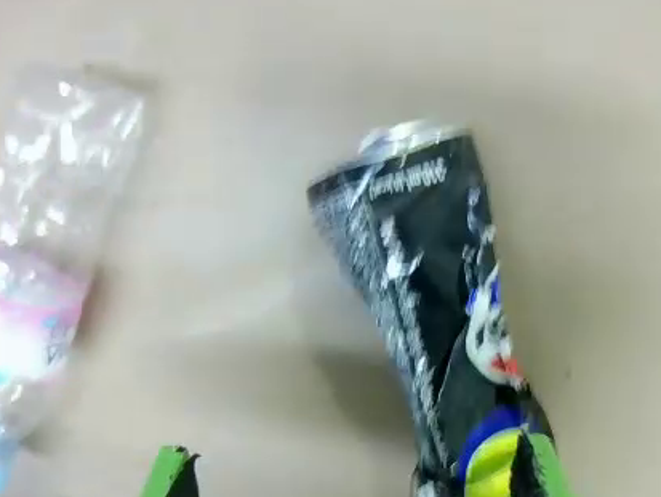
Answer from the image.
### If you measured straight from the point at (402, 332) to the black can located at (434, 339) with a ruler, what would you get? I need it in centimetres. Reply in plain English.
Just about 1.0 cm.

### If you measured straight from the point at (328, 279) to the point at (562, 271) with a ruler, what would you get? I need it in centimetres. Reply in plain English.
Just about 9.1 cm.

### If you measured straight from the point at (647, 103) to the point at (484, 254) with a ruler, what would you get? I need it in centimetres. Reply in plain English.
Just about 10.6 cm.

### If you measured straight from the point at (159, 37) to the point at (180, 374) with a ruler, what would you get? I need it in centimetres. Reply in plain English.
Just about 13.6 cm.

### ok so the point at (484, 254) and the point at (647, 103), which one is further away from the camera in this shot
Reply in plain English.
The point at (647, 103) is further.

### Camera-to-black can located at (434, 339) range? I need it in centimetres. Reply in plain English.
The depth is 16.9 cm.

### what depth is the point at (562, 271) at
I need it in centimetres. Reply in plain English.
Maybe 21.3 cm.

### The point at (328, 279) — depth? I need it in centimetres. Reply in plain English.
Roughly 22.1 cm.

